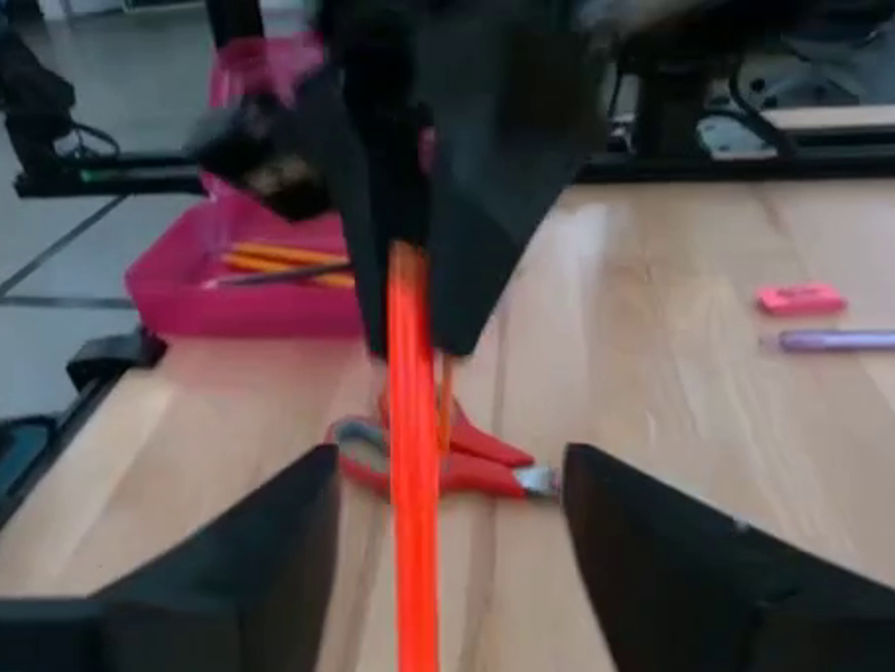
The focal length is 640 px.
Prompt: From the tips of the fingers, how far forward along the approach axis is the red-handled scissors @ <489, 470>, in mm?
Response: 157

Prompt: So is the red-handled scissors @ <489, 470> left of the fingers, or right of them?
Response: right

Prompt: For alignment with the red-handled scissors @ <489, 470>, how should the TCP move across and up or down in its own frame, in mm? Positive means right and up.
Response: (35, -93)

